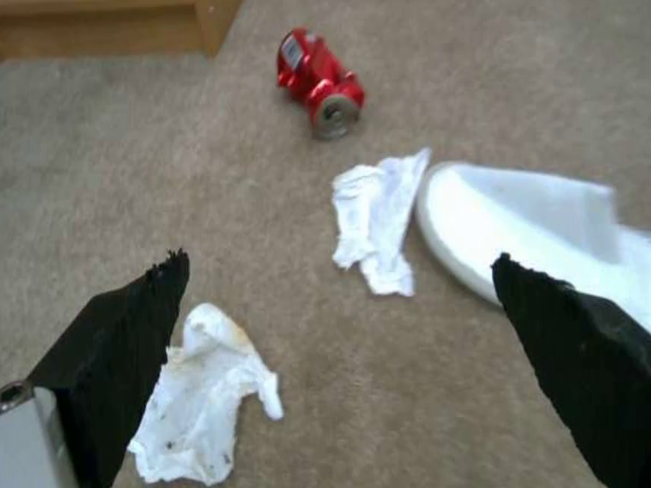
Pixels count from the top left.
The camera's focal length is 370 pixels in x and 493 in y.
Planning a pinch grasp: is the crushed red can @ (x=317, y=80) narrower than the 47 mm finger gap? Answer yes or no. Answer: no
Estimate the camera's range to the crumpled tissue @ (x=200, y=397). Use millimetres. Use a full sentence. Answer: Relative to the camera, the crumpled tissue @ (x=200, y=397) sits at a depth of 271 mm.
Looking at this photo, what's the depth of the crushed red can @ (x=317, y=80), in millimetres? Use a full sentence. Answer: Along the camera's viewing axis, the crushed red can @ (x=317, y=80) is 406 mm out.
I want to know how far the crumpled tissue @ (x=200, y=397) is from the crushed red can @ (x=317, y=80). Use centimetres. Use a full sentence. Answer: The 3D distance between the crumpled tissue @ (x=200, y=397) and the crushed red can @ (x=317, y=80) comes to 27.9 cm.
